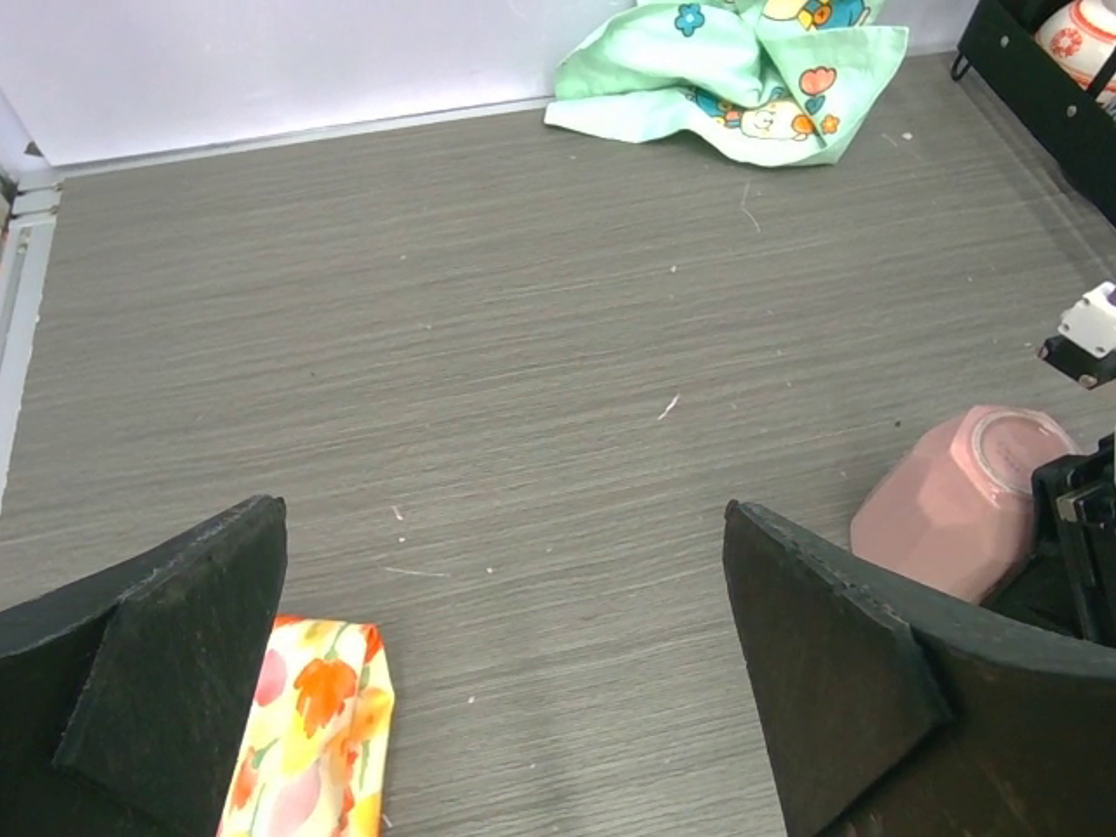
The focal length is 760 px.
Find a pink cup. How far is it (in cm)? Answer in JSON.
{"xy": [944, 518], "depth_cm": 35.5}
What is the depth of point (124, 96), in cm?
62.0
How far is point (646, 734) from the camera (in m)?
0.384
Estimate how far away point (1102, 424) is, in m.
0.473
